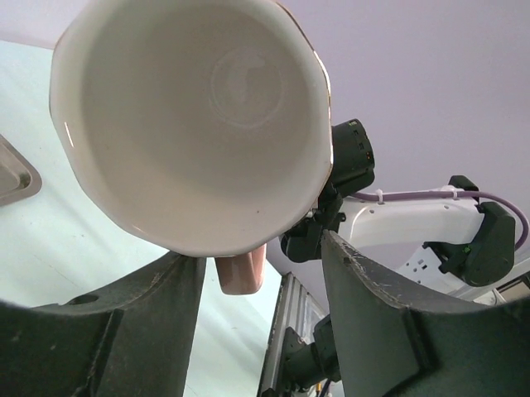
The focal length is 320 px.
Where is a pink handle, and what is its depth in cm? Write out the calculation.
Position in the image: (240, 272)
Edges: (219, 279), (263, 267)
Apparent size = sqrt((263 - 219)^2 + (279 - 267)^2) = 46 px
Physical size ≈ 2.0 cm
Depth = focal length * physical size / apparent size = 320 * 2.0 / 46 = 13.9 cm
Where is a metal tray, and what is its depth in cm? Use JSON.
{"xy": [21, 182], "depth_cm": 39.2}
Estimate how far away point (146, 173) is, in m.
0.11
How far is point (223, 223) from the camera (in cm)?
11.1
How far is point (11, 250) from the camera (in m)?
0.34
